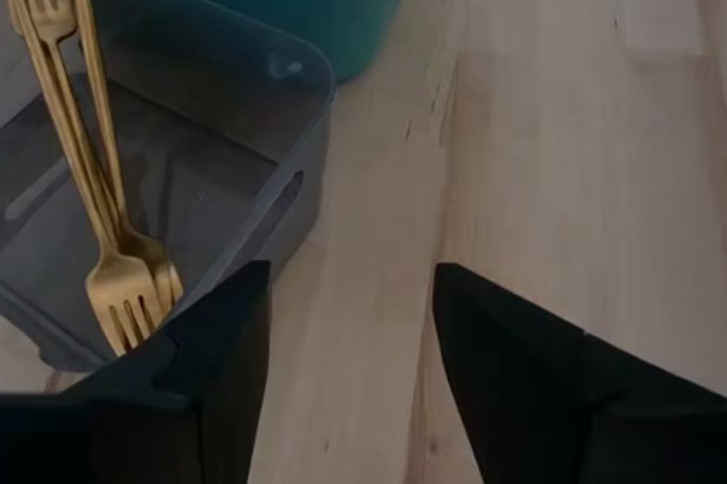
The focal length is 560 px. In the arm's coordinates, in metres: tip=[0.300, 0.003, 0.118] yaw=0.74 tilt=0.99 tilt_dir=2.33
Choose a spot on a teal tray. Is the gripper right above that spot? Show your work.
Teal tray: at (271, 0)
Where the gripper would land: (350, 440)
Error right in the picture ≈ -0.028 m
Error up in the picture ≈ 0.161 m
Picture right, in the arm's axes = (cos(yaw), sin(yaw)) = (cos(0.74), sin(0.74)) = (0.738, 0.674)
Picture up, in the arm's axes = (-sin(yaw), cos(yaw)) = (-0.674, 0.738)
Move = error right × picture right + error up × picture up = -0.028 × (0.738, 0.674) + 0.161 × (-0.674, 0.738) = (-0.129, 0.100) m
New position = tip + move = (0.300, 0.003) + (-0.129, 0.100) = (0.171, 0.103) m
Length of the move = √((-0.129)² + 0.100²) = 0.163 m
Lined up (within 0.02 m)? 0.163 ≥ 0.02, so no
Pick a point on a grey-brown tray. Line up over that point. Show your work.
Grey-brown tray: at (14, 176)
Where the gripper would land: (350, 440)
Error right in the picture ≈ -0.160 m
Error up in the picture ≈ 0.122 m
Picture right, in the arm's axes = (cos(yaw), sin(yaw)) = (cos(0.74), sin(0.74)) = (0.738, 0.674)
Picture up, in the arm's axes = (-sin(yaw), cos(yaw)) = (-0.674, 0.738)
Move = error right × picture right + error up × picture up = -0.160 × (0.738, 0.674) + 0.122 × (-0.674, 0.738) = (-0.200, -0.018) m
New position = tip + move = (0.300, 0.003) + (-0.200, -0.018) = (0.100, -0.015) m
Length of the move = √((-0.200)² + (-0.018)²) = 0.201 m
Lined up before the move (within 0.02 m)? 0.201 ≥ 0.02, so no
